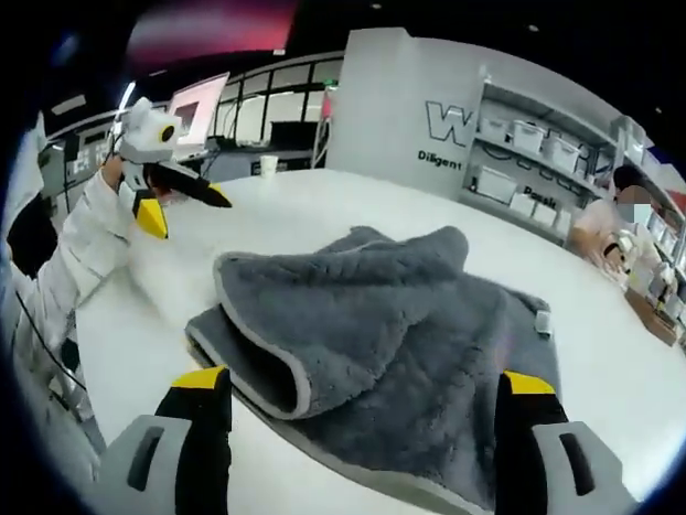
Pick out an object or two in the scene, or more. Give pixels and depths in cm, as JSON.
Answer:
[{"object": "small tag", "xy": [543, 321], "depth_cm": 21.9}]

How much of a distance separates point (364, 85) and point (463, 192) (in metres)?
1.834

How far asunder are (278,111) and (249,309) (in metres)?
4.646

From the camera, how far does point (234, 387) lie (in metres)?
0.140

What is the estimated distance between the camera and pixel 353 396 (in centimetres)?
14.0

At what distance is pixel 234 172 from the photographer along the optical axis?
7.139 feet

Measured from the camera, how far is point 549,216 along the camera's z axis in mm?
1606

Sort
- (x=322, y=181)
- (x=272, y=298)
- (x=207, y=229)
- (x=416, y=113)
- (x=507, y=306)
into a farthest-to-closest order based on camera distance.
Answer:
(x=416, y=113) → (x=322, y=181) → (x=207, y=229) → (x=507, y=306) → (x=272, y=298)

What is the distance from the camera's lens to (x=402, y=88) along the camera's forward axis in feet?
7.176

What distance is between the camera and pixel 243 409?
0.415 ft

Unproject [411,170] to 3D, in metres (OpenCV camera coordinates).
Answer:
(0.807, -1.047, 2.556)

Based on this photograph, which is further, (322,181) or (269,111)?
(269,111)

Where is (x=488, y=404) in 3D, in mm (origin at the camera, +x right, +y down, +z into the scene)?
(115, 118, 133)

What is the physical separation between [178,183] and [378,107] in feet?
9.300

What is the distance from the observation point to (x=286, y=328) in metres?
0.182

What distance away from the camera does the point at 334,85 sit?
3.047 meters

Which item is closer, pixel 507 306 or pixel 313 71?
pixel 507 306

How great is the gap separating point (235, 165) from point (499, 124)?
103.55 inches
